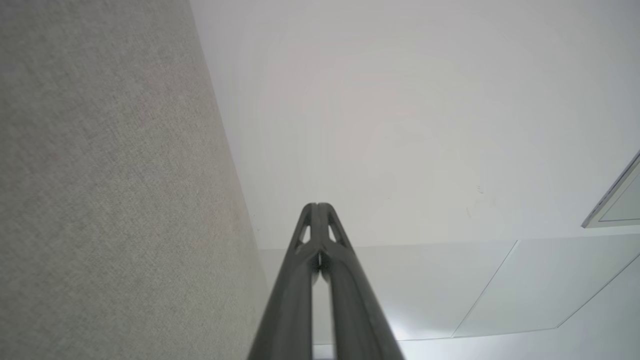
**Camera-to-spot at 56,43 range? Tell me briefly.**
That's 132 mm.

**Which one's nearer, the spot at 507,45 or the spot at 58,159? Tell me briefly.**
The spot at 58,159 is closer to the camera.

**Would the spot at 178,17 be farther from the viewpoint than the spot at 47,225?**
Yep

**Between the spot at 178,17 and the spot at 56,43, how far is it? Tell me briefly.**
Around 172 mm.

**distance the spot at 47,225 and the spot at 58,159
Tell me briefly.**
~37 mm

**Give the depth of the spot at 66,170 relative to the camera. Tell me briefly.**
Estimated at 137 mm.

